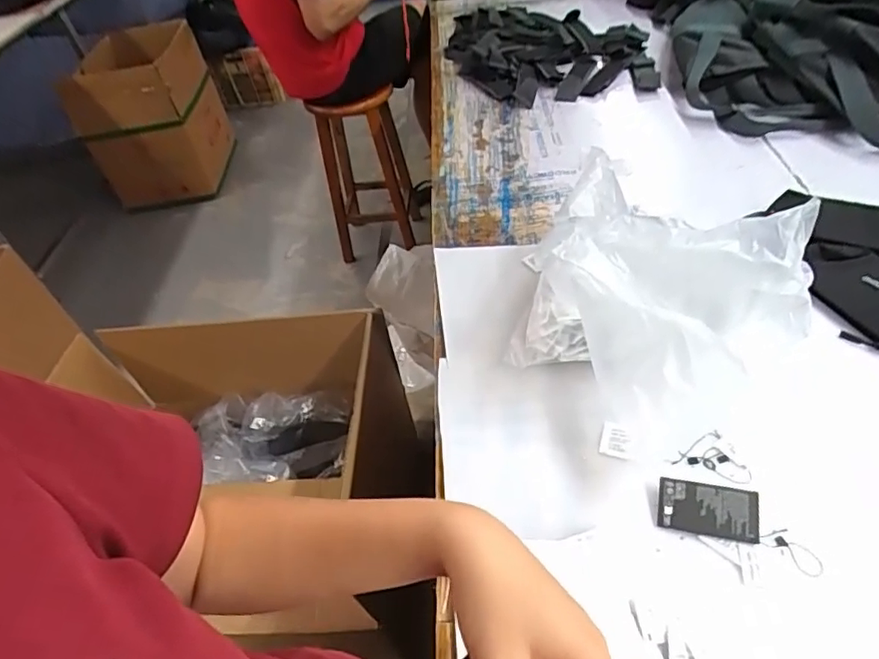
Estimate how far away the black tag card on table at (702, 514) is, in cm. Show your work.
Endpoints: (657, 502), (759, 519)
Physical size ≈ 10.1 cm
Size in the image = √((759 − 657)² + (519 − 502)²) = 103 px
Focal length ≈ 570 px
Distance from the camera = focal length × physical size / size in the image = 570 × 10.1 / 103 = 55.9 cm
